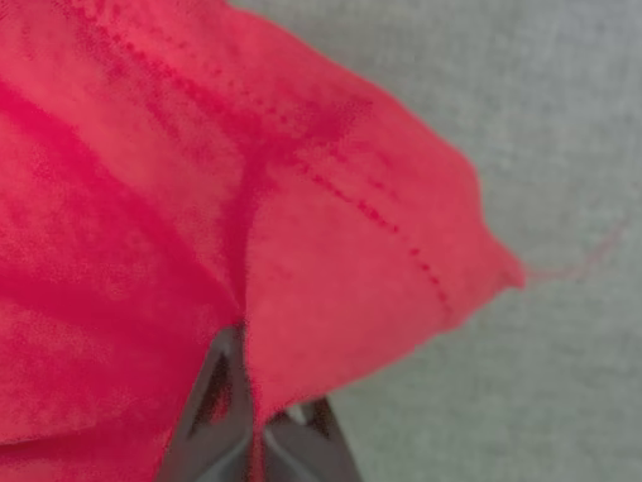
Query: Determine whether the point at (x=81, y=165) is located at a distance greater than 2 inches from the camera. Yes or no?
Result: Yes
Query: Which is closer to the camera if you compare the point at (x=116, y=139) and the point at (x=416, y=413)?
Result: Should be the point at (x=116, y=139).
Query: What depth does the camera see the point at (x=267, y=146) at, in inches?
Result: It's 4.7 inches away.
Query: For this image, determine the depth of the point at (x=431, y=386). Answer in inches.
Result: Looks like 5.3 inches.
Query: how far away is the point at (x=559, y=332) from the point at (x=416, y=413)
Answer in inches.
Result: Around 1.4 inches, point to point.
